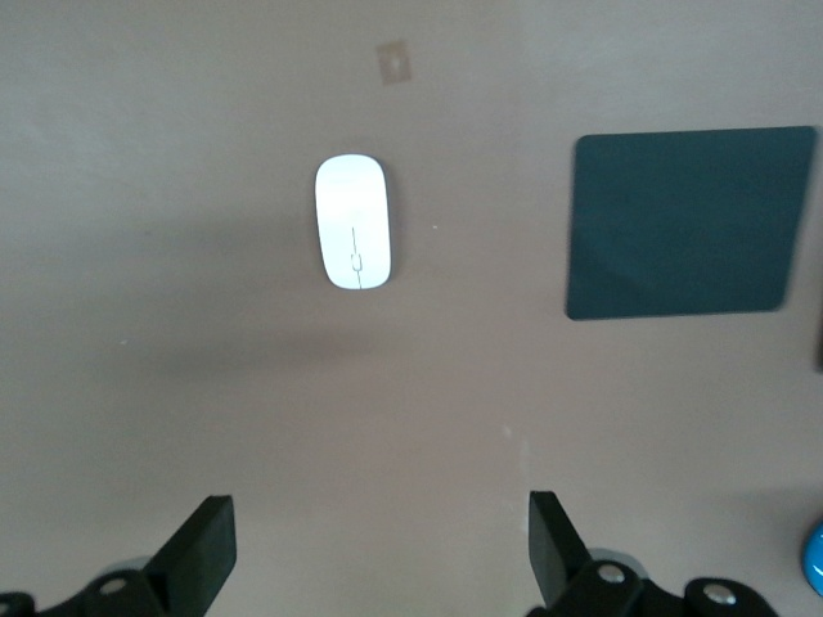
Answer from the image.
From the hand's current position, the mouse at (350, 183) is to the left.
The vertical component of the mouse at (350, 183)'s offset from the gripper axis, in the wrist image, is 0.15 m up.
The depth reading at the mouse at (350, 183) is 0.41 m.
